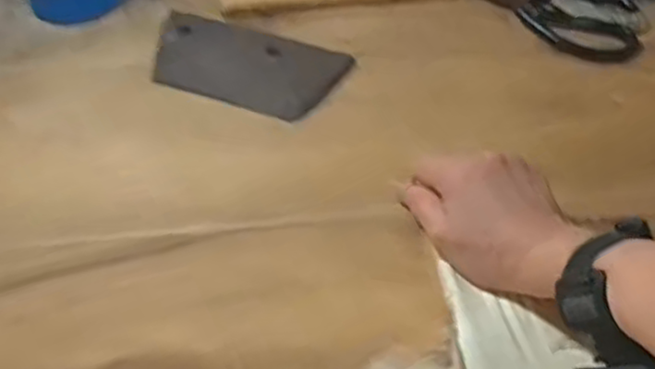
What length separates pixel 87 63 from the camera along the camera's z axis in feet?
2.008

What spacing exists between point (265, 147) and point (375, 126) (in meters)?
0.091

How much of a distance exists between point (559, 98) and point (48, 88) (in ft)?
1.411

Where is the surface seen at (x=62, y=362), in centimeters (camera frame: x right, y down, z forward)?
(-16.0, 10.8, 44.0)

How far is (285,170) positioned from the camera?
0.550 meters

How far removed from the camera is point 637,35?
0.669 meters

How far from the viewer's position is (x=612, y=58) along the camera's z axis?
0.647m

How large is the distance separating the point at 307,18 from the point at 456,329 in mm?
340

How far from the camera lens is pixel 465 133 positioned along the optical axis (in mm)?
570

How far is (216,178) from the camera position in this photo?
0.541 m

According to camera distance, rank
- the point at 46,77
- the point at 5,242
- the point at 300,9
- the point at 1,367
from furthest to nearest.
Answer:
the point at 300,9 → the point at 46,77 → the point at 5,242 → the point at 1,367

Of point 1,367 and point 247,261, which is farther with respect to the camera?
point 247,261

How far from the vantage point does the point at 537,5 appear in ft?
2.226

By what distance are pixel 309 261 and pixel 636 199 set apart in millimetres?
264

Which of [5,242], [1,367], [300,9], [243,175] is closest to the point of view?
[1,367]

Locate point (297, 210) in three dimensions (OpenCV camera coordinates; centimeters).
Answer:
(-2.2, 1.9, 52.5)

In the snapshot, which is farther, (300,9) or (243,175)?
(300,9)

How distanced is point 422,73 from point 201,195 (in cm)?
22.1

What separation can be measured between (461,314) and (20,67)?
41.7 cm

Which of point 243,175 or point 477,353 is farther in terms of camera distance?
point 243,175

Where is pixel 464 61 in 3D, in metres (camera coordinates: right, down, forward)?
(0.122, -0.109, 0.630)

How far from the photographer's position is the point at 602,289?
38.0cm

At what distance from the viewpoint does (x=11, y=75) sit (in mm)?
601
